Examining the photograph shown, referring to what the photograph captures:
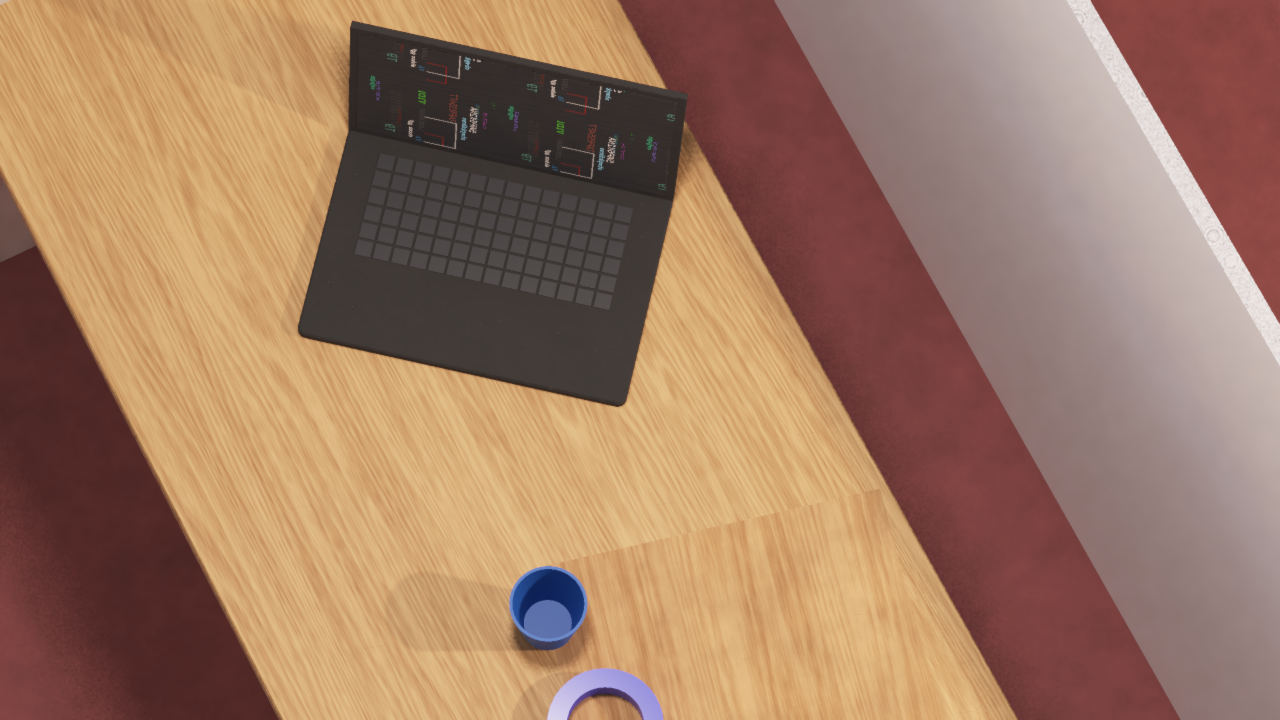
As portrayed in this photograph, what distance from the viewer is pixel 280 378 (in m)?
5.160

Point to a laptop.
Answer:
(495, 215)

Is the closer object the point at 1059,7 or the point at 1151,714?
the point at 1059,7

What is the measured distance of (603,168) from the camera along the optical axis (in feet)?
17.014

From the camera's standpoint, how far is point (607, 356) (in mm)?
5162

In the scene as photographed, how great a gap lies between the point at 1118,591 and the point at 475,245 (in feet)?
3.292

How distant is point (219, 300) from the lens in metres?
5.183

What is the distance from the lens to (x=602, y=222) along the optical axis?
5.205 metres

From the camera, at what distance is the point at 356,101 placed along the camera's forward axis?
16.979 ft

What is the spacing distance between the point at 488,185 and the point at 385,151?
0.111 m

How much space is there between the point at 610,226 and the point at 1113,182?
51.8cm

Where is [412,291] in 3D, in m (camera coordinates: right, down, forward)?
(-0.229, -0.069, 5.179)

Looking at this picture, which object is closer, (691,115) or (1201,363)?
(1201,363)

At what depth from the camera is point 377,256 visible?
5.188 metres

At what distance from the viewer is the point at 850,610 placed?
5.099 meters

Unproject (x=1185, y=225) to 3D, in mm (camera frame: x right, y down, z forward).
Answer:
(518, -128, 4891)

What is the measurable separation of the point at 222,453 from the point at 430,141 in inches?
15.09
